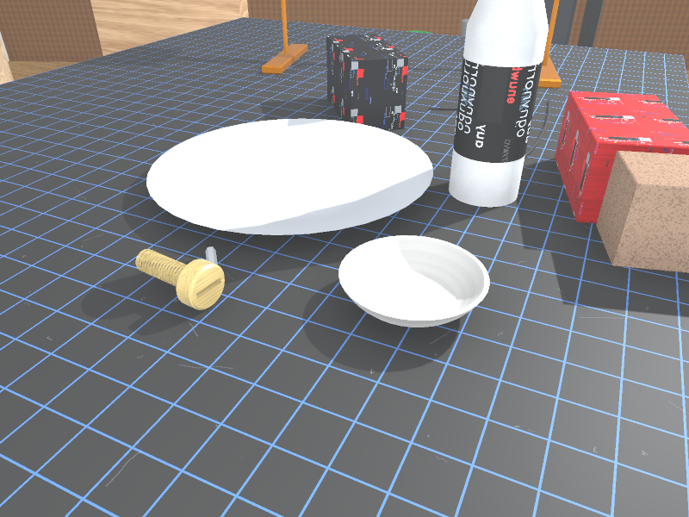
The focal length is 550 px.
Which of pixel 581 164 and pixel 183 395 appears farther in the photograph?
pixel 581 164

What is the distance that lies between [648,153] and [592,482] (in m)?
0.257

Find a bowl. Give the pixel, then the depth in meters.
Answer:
[413,280], 0.369 meters

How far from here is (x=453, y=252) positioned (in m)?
0.370

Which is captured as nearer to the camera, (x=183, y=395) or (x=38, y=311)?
(x=183, y=395)

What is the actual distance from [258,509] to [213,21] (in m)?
1.603

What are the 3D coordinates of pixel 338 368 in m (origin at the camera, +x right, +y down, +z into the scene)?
(-0.003, 0.061, 0.305)

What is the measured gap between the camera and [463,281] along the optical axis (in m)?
0.356

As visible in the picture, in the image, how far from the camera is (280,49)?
972mm

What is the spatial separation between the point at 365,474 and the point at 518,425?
0.081m

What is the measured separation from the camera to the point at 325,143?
57.1 cm

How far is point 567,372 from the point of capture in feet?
0.990

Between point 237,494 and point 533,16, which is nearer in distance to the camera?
point 237,494

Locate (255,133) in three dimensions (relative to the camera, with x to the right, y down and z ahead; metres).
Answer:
(-0.094, -0.132, 0.580)

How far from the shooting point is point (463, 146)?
45.1 cm

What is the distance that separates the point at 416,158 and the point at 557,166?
0.463 feet

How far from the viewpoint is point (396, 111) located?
0.615m

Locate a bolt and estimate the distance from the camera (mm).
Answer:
[189, 278], 332 mm

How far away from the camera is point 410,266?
37.8 cm

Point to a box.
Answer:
(367, 80)

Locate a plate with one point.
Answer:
[289, 177]
